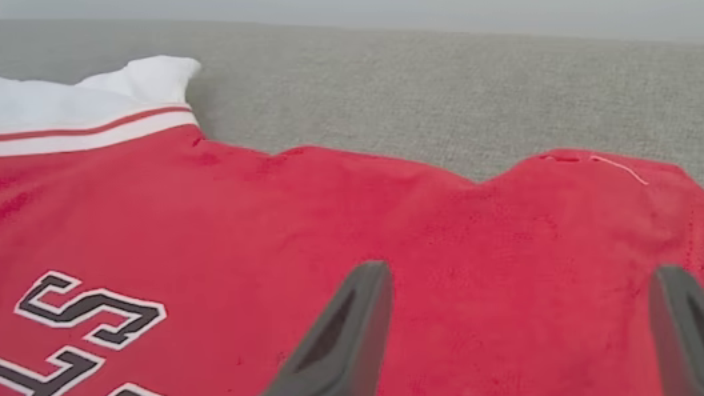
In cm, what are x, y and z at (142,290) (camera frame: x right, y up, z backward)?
(-8.7, -3.9, -31.0)

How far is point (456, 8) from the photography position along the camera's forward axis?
0.576m

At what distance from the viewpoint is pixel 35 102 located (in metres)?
0.389

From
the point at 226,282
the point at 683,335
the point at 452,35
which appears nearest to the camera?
the point at 683,335

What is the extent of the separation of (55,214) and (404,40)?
8.63 inches

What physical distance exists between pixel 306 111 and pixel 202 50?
0.426ft

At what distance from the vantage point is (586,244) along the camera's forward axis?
0.788 feet

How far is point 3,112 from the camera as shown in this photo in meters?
0.384

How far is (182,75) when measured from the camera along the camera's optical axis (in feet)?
1.277

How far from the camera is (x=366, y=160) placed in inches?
12.38

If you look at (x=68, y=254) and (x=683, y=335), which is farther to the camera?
(x=68, y=254)

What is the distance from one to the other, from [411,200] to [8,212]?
0.199 m

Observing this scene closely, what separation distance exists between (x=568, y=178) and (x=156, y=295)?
181mm

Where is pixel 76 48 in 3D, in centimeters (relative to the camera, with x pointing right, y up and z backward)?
(-19.6, 11.0, -53.0)

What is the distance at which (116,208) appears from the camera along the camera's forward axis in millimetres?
342

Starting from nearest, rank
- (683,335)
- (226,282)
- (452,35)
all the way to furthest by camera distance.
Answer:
(683,335)
(226,282)
(452,35)

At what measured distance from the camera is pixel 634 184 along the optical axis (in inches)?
9.63

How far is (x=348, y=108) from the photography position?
37.2cm

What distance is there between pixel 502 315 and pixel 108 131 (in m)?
0.234

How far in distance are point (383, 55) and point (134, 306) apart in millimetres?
207

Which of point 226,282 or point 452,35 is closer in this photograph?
point 226,282

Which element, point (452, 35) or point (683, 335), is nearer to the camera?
point (683, 335)

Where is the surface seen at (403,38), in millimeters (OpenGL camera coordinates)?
(34, 105, -435)
